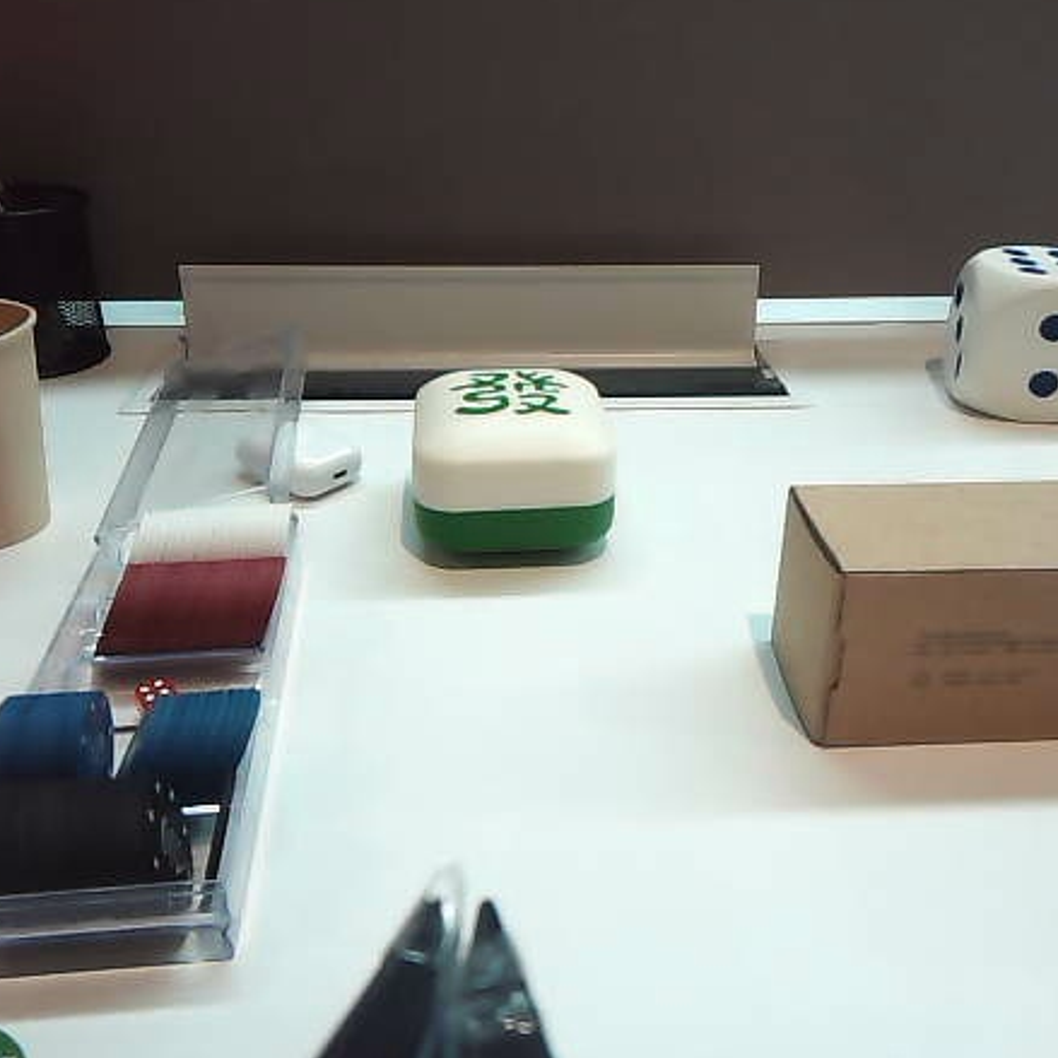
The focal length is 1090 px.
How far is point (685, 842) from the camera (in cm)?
32.6
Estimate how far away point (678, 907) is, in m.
0.304
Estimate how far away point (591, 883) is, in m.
0.312
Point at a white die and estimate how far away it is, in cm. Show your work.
Pixel: (1039, 324)
Opposite edges: (1030, 419), (1048, 246)
Span in the image = sqrt((1048 - 1030)^2 + (419 - 246)^2) = 174 px
Real span ≈ 10.1 cm
Depth = focal length * real span / span in the image = 1090 * 10.1 / 174 = 63.3 cm
